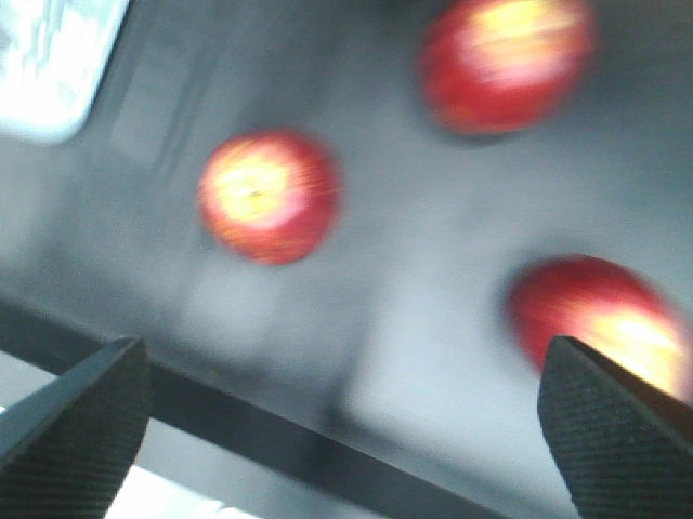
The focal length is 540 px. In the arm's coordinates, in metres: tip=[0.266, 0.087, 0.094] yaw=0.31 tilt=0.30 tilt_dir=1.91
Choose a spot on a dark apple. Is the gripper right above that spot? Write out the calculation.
Dark apple: at (267, 194)
Spot straight below the gripper: (347, 271)
Error right in the image ≈ -0.039 m
Error up in the image ≈ 0.043 m
Image right, in the arm's axes = (cos(yaw), sin(yaw)) = (cos(0.31), sin(0.31)) = (0.952, 0.305)
Image up, in the arm's axes = (-sin(yaw), cos(yaw)) = (-0.305, 0.952)
Move = error right * image right + error up * image up = -0.039 * (0.952, 0.305) + 0.043 * (-0.305, 0.952) = (-0.050, 0.029) m
Goal = tip + move = (0.266, 0.087) + (-0.050, 0.029) = (0.216, 0.116) m
Length of the move = sqrt((-0.050)^2 + 0.029^2) = 0.058 m
Lined up (within 0.02 m)? 0.058 >= 0.02, so no
